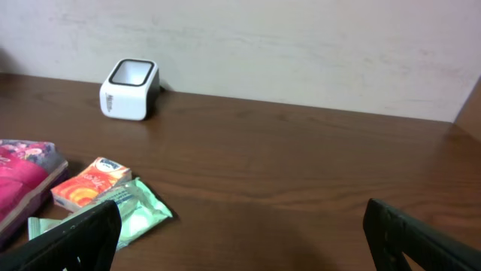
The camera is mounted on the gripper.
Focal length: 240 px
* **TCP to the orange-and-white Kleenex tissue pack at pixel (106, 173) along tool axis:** 17.9 cm.
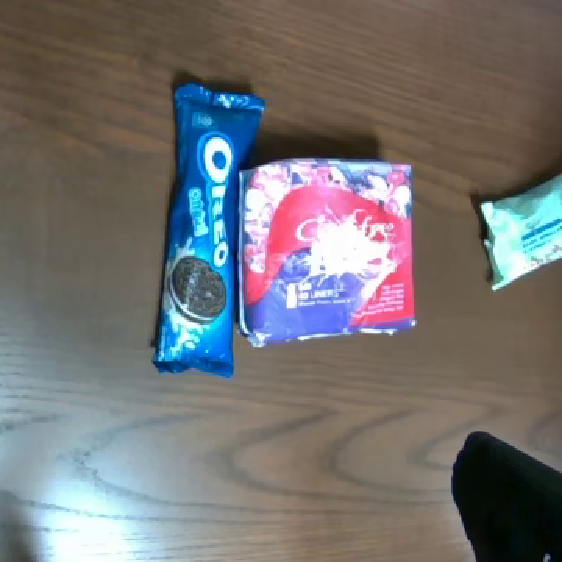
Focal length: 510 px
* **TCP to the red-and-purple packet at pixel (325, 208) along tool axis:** 25.4 cm.
